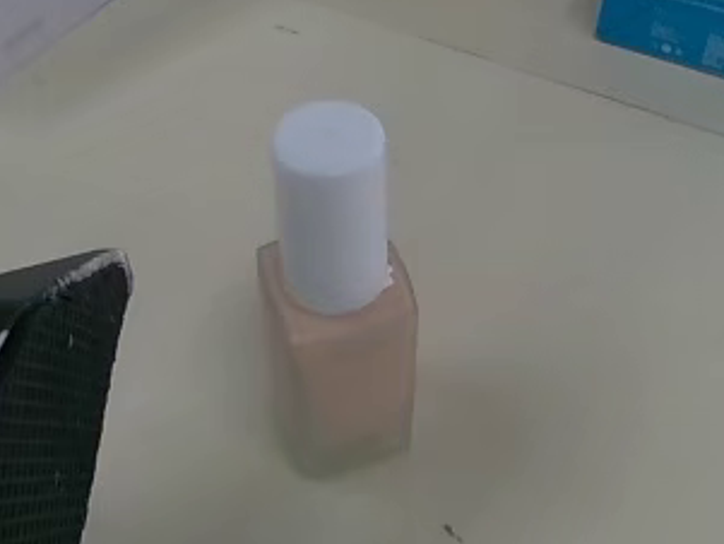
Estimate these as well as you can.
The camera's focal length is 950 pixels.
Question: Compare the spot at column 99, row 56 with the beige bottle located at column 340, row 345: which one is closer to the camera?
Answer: the beige bottle located at column 340, row 345

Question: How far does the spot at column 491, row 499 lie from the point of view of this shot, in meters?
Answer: 0.252 m

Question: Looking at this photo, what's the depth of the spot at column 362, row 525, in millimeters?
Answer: 249 mm

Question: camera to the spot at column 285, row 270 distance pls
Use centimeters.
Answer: 21.4 cm

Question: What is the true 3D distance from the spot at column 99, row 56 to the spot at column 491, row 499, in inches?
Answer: 9.3 in

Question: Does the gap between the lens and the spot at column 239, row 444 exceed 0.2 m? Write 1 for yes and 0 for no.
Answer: 1

